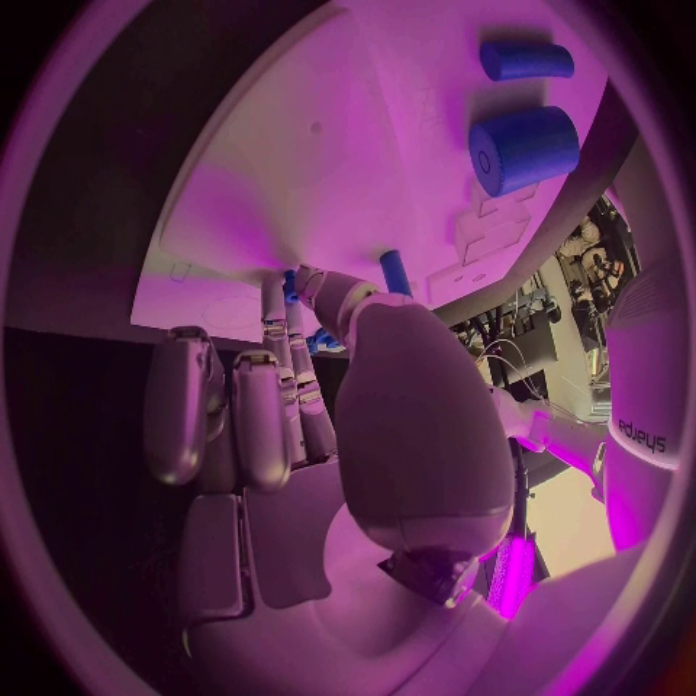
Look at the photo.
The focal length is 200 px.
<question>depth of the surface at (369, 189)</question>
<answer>9.0 centimetres</answer>
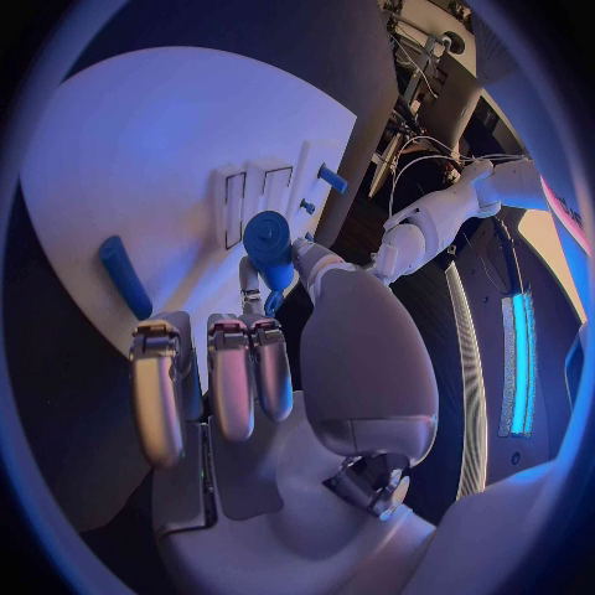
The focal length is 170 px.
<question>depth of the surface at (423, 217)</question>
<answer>27.1 centimetres</answer>
